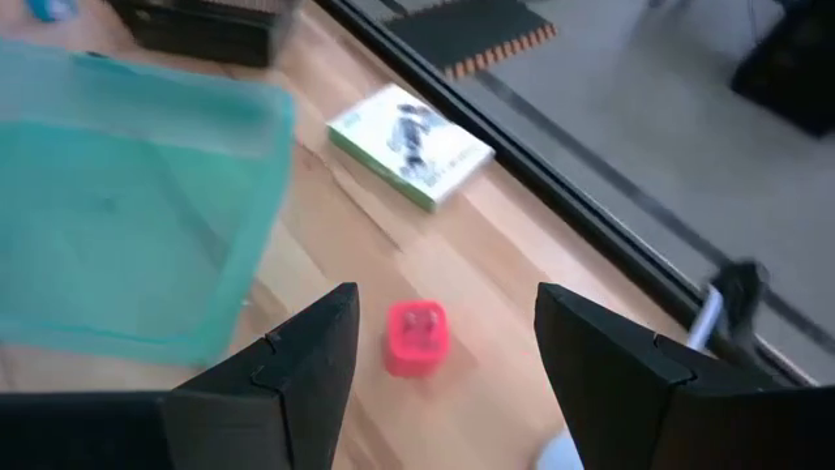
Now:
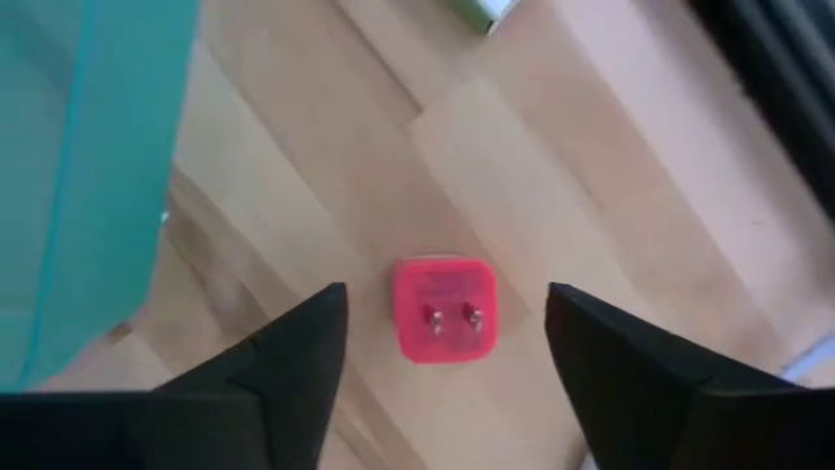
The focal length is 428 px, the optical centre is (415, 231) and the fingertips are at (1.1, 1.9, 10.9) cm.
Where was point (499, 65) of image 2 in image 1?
[443, 227]
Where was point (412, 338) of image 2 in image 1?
[396, 343]
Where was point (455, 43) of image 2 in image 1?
[417, 216]
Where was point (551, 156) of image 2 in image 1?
[479, 272]
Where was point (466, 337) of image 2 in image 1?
[430, 341]
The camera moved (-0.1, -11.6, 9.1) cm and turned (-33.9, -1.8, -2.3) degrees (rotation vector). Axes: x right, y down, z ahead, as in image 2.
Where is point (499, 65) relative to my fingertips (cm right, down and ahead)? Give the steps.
In image 1: (443, 227)
Lens distortion: small
Without the rotation = (443, 227) rotated by (33.9, 1.8, 2.3) degrees = (470, -61)
Disparity in y = -61 - 65 = -126 px
Pixels from centre = -61 - 231 = -292 px
Depth = (focal length · move down - pixels from centre · move ahead) / disparity = (428 · (-11.6) - (-292) · 9.1) / (-126) = (-4964.8 - (-2657.2)) / (-126) = -2307.6 / (-126) = 18.3 cm
Right of the camera = (x - centre x) · depth / focal length = (499 - 415) · 18.3 / 428 = 3.6 cm
Down from the camera = (y - centre y) · depth / focal length = (65 - 231) · 18.3 / 428 = -7.1 cm
From the fingertips = (right, down, depth) - fingertips = (3.6, -7.1, 18.3) - (1.1, 1.9, 10.9) = (2.5, -9.0, 7.4) cm
Is that point where the fingertips would close? no
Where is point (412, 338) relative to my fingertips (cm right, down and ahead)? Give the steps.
In image 1: (396, 343)
Lens distortion: small
Without the rotation = (396, 343) rotated by (33.9, 1.8, 2.3) degrees = (410, 81)
Disparity in y = 81 - 338 = -257 px
Pixels from centre = 81 - 231 = -150 px
Depth = (focal length · move down - pixels from centre · move ahead) / disparity = (428 · (-11.6) - (-150) · 9.1) / (-257) = (-4964.8 - (-1365)) / (-257) = -3599.8 / (-257) = 14.0 cm
Right of the camera = (x - centre x) · depth / focal length = (412 - 415) · 14.0 / 428 = -0.1 cm
Down from the camera = (y - centre y) · depth / focal length = (338 - 231) · 14.0 / 428 = 3.5 cm
From the fingertips = (right, down, depth) - fingertips = (-0.1, 3.5, 14.0) - (1.1, 1.9, 10.9) = (-1.2, 1.6, 3.1) cm
Is that point where the fingertips would close? no
